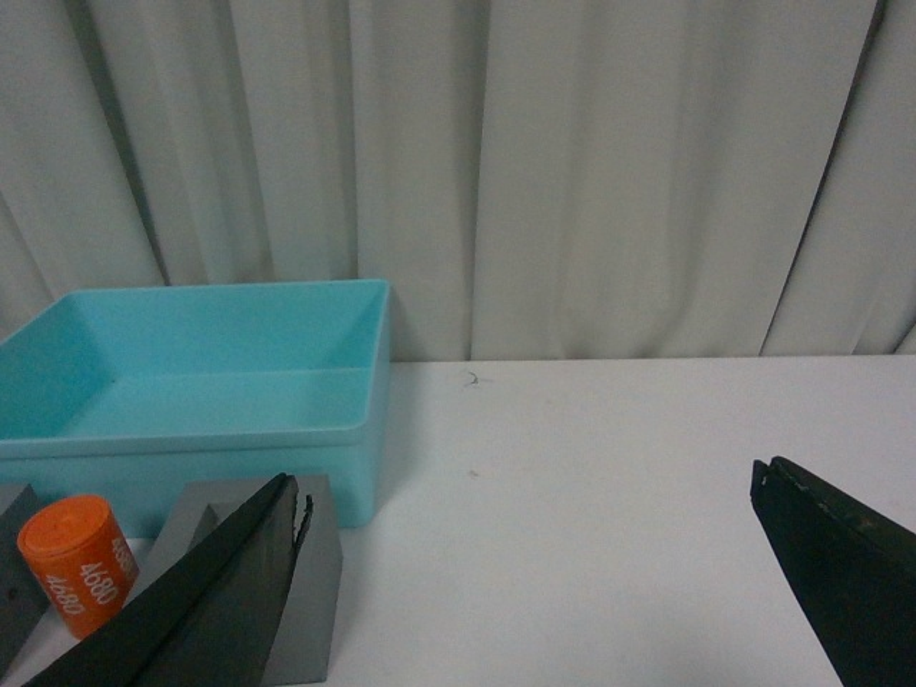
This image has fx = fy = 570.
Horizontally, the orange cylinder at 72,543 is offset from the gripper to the left.
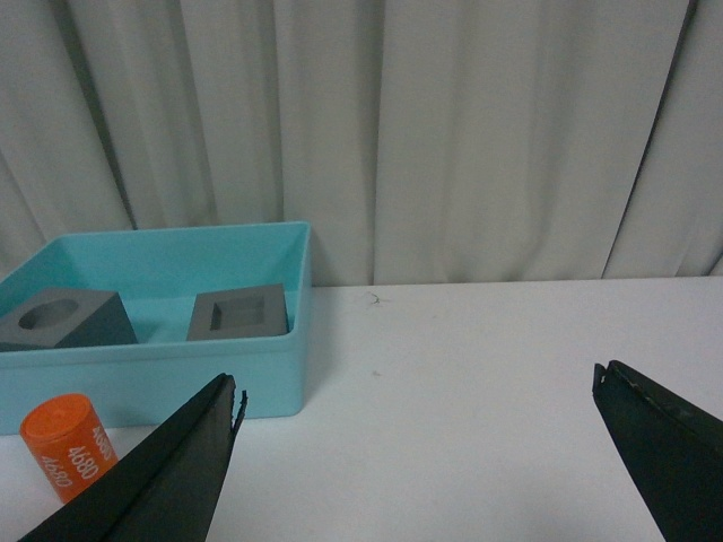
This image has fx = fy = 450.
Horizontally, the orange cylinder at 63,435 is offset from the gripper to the left.
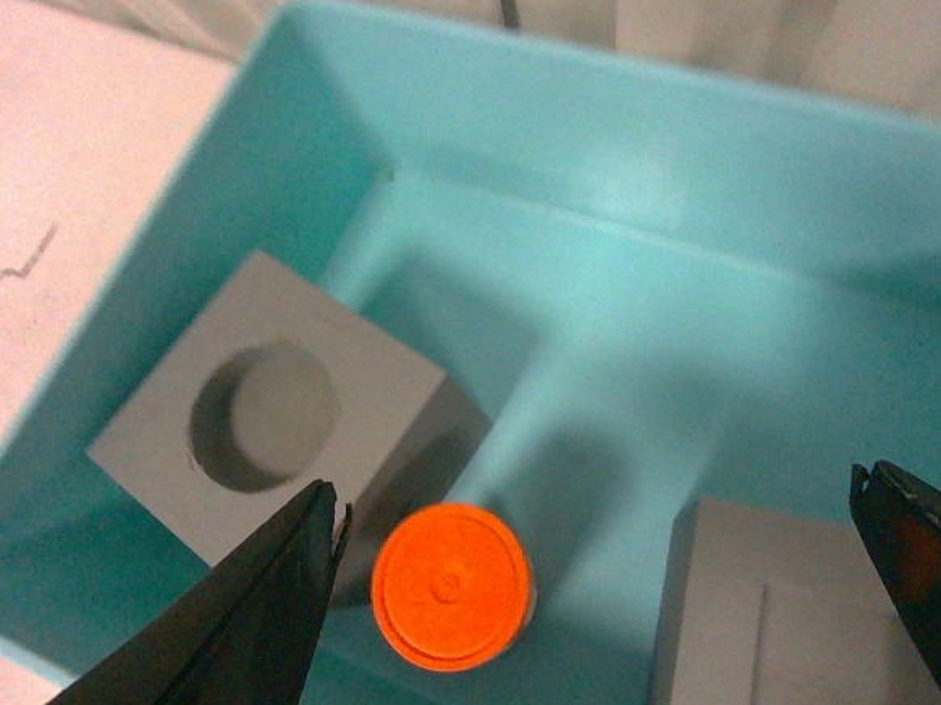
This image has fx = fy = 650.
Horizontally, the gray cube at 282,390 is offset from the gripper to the left.
